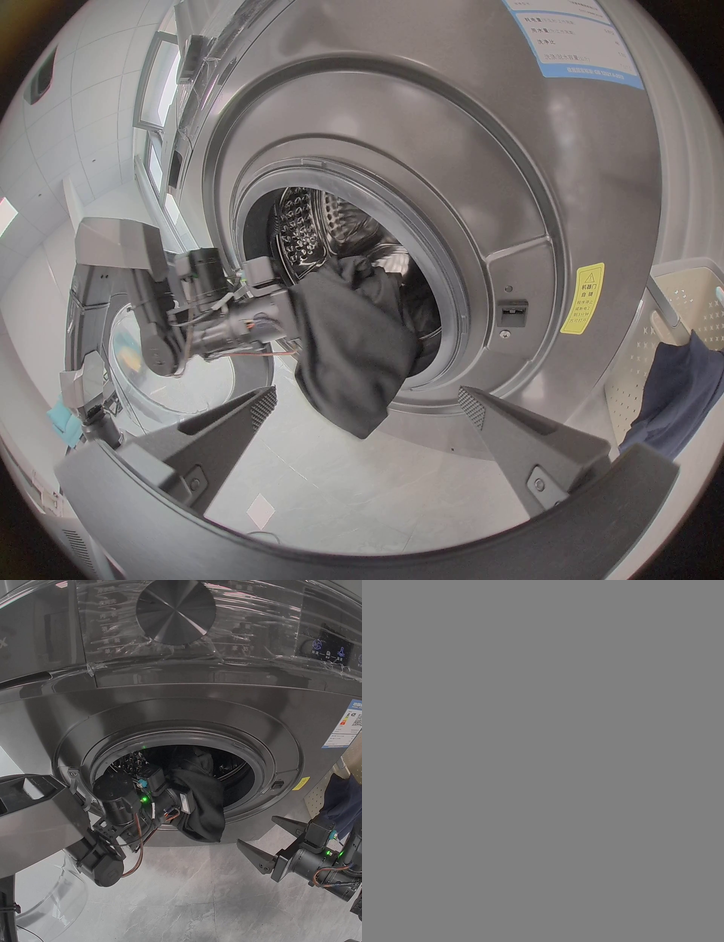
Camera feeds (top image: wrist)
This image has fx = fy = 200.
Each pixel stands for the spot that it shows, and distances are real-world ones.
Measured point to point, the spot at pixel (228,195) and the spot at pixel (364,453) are 64.8 centimeters apart.
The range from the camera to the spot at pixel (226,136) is 13.9 centimeters.
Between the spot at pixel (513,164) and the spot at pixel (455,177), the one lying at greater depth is the spot at pixel (455,177).
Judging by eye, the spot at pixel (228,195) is 20.1 centimeters from the camera.
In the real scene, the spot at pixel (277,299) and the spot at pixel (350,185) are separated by 12.7 centimeters, point to point.
